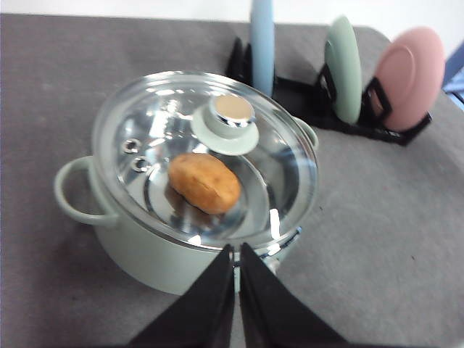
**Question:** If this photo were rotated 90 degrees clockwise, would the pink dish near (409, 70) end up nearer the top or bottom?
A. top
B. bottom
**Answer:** B.

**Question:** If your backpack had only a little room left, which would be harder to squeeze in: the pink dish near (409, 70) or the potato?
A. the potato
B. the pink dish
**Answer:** B.

